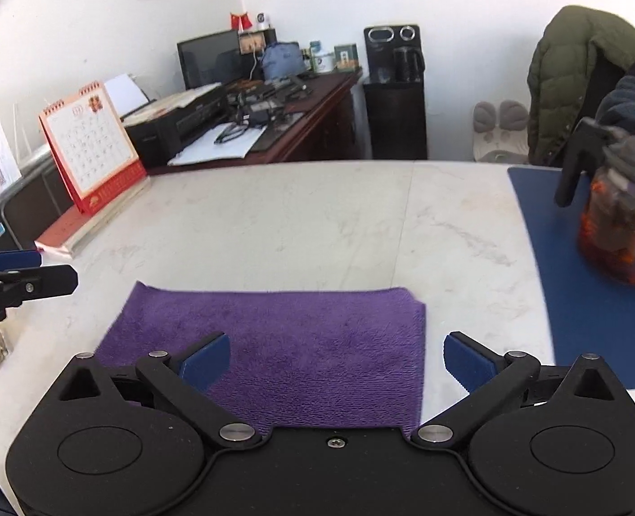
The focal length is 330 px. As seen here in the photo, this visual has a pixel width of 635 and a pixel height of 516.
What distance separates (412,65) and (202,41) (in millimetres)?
1010

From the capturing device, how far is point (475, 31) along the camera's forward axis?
1.34 meters

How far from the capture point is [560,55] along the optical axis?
680 millimetres

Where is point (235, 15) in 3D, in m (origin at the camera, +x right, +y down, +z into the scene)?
(-0.503, -1.423, 1.571)

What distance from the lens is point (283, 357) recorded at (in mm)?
277

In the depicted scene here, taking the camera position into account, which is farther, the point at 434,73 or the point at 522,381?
the point at 434,73

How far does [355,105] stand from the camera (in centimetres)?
175.6

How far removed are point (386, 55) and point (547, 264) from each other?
163.4cm

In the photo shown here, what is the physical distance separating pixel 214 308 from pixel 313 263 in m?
0.12

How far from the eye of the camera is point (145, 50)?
1066mm

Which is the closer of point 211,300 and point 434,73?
point 211,300

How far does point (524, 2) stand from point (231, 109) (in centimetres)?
158.1

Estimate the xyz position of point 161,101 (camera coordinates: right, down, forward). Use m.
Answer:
(-0.520, -0.511, 0.947)

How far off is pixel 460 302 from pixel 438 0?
1780 millimetres

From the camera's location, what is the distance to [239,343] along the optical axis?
0.970 feet

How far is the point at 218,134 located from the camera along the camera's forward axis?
921mm

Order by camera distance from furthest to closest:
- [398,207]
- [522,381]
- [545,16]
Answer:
[545,16] > [398,207] > [522,381]

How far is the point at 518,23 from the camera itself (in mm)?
1210

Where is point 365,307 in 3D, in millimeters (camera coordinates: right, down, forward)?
(42, 45, 299)

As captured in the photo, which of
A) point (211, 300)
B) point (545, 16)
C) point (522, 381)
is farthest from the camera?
point (545, 16)

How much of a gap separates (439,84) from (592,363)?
190.6 centimetres

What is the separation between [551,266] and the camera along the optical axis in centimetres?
29.3

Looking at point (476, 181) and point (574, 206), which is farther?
point (476, 181)
